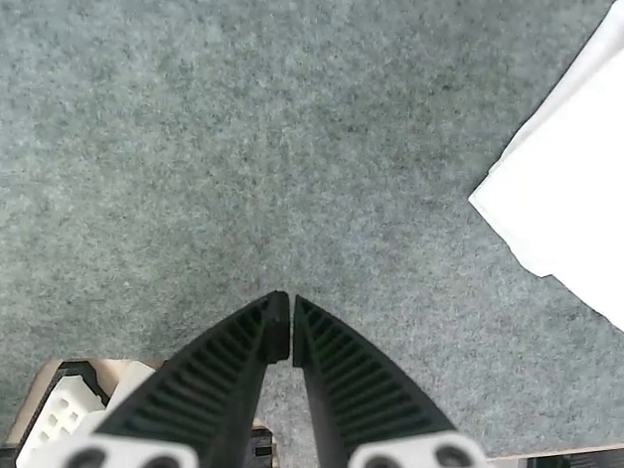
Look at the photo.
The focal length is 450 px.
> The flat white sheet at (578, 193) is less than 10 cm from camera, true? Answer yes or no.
No
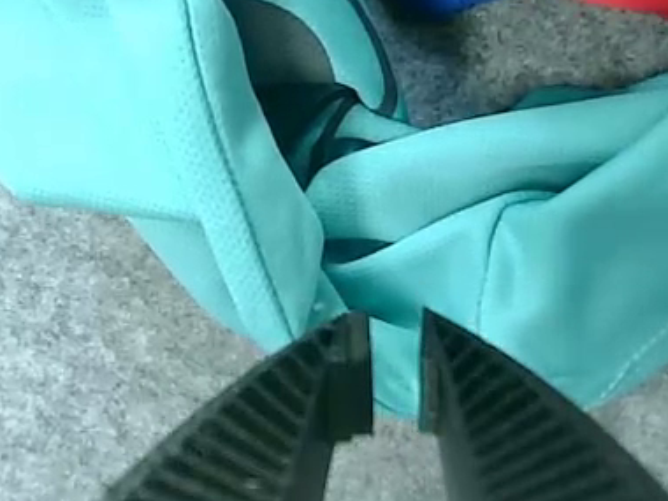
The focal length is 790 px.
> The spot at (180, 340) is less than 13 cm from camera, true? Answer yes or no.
No
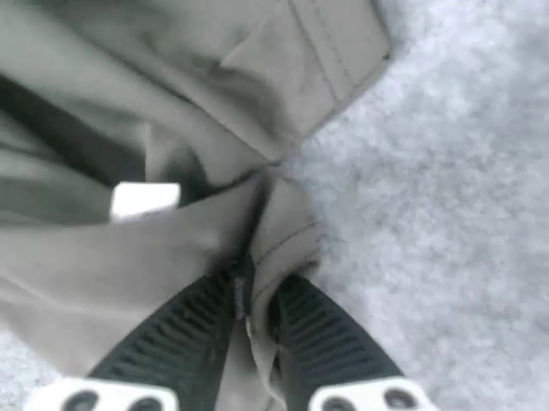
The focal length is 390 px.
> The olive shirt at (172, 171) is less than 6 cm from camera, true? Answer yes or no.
No
